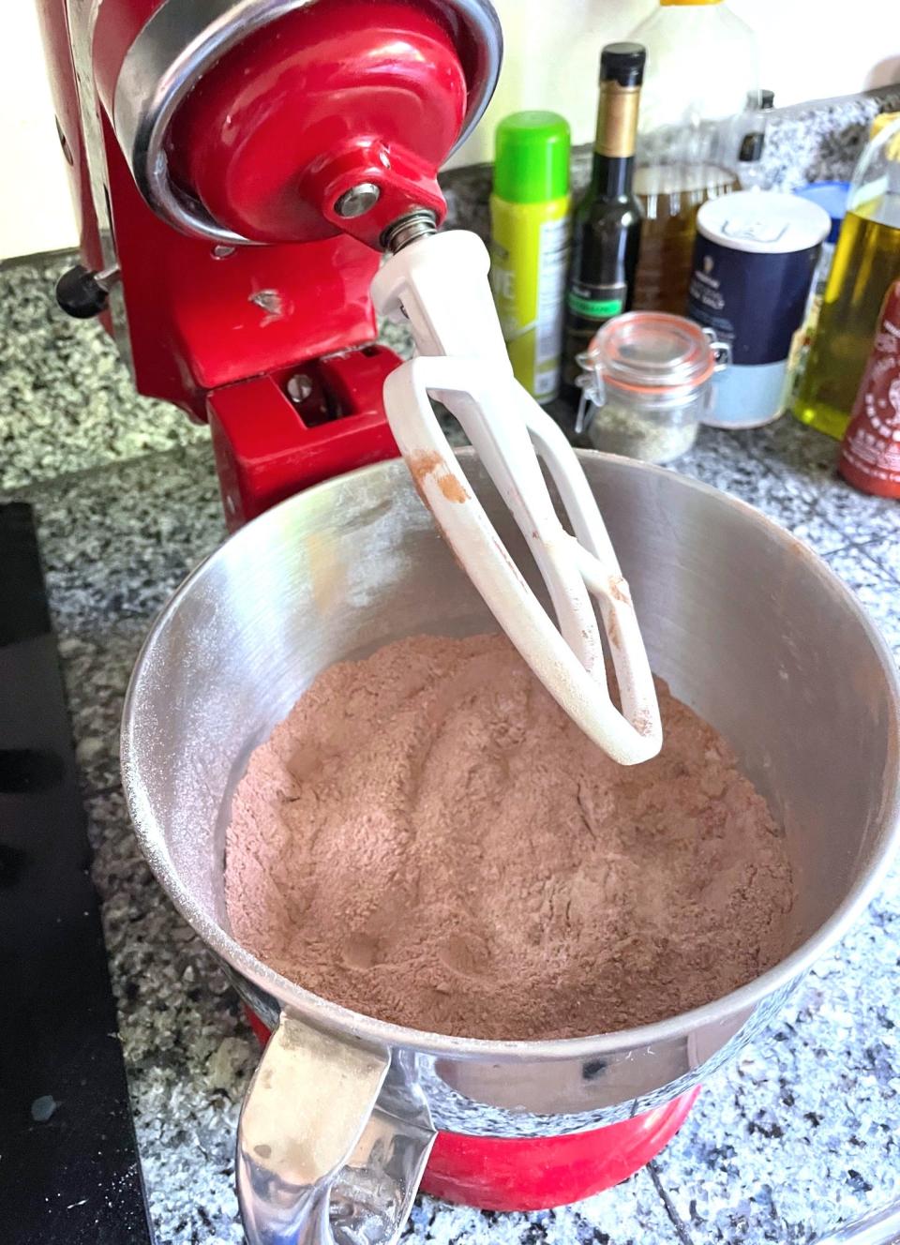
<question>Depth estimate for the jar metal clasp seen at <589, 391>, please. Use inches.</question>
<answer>About 37.6 in from the camera.</answer>
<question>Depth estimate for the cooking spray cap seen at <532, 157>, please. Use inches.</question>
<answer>About 36.2 in from the camera.</answer>
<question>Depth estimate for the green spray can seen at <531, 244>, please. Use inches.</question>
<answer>About 37.5 in from the camera.</answer>
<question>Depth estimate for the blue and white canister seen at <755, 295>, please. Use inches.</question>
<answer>About 37.5 in from the camera.</answer>
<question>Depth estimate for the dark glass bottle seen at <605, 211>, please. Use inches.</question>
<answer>About 36.9 in from the camera.</answer>
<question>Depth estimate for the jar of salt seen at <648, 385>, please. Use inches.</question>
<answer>About 37.0 in from the camera.</answer>
